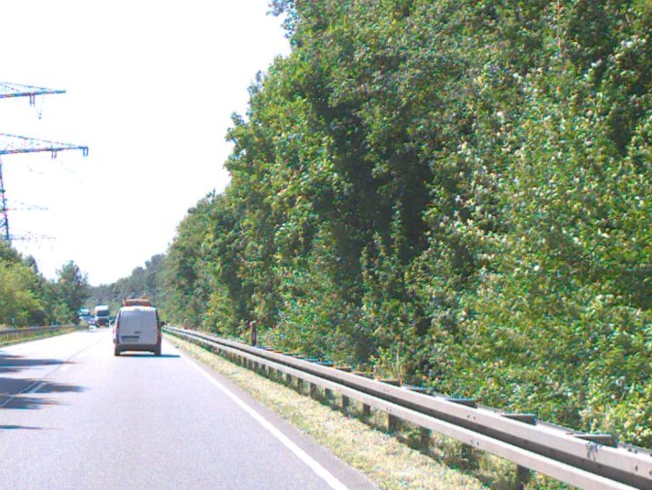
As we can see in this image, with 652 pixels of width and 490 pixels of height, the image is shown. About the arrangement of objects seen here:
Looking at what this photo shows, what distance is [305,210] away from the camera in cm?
3798

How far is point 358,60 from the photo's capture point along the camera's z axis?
27124 millimetres

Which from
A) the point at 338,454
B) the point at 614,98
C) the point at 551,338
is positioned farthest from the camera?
the point at 614,98

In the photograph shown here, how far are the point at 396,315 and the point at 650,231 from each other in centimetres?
1958

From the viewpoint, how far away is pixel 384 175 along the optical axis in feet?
98.9

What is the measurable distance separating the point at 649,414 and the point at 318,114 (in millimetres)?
23160

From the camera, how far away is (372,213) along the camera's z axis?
122 feet

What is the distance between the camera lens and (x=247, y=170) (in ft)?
189

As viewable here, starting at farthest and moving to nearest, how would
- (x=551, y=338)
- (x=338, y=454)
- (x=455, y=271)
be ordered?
(x=455, y=271)
(x=551, y=338)
(x=338, y=454)

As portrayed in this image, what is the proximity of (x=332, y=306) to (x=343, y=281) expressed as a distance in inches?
157

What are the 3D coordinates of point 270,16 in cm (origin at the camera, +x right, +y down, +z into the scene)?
(-128, -493, 3389)

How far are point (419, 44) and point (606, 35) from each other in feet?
20.9

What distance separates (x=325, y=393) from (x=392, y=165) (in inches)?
297

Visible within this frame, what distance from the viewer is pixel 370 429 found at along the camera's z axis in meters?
18.4

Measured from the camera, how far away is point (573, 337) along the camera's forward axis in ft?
50.7

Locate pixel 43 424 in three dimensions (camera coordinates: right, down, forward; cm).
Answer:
(-383, 232, 1974)

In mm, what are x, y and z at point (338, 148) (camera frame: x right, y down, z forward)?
(266, -2116, 34430)

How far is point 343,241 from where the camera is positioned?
138 feet

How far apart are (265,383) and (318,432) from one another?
39.0ft

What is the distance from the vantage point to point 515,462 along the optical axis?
12.2m

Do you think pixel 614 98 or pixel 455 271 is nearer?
pixel 614 98

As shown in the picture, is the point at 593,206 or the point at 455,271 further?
the point at 455,271
